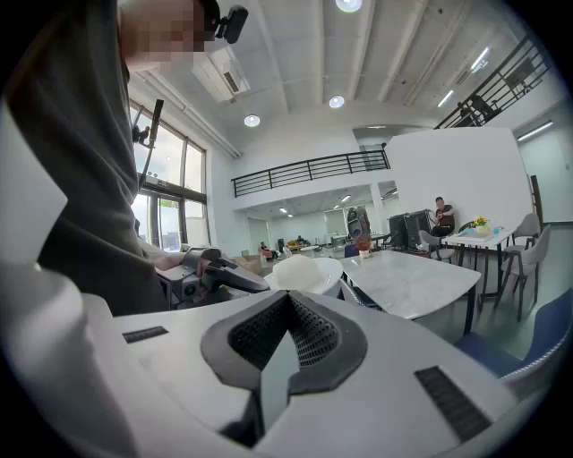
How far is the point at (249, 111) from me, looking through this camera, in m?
About 4.14 m from the camera.
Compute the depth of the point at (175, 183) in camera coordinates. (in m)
It's 2.96 m away.
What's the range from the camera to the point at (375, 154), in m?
Around 4.42 m.
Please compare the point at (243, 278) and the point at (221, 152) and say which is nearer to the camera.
The nearer one is the point at (243, 278).
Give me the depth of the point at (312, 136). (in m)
The depth is 4.72 m.
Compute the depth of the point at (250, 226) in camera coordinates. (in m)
Roughly 6.42 m from the viewpoint.
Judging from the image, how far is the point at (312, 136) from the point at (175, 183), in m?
Around 4.96 m.
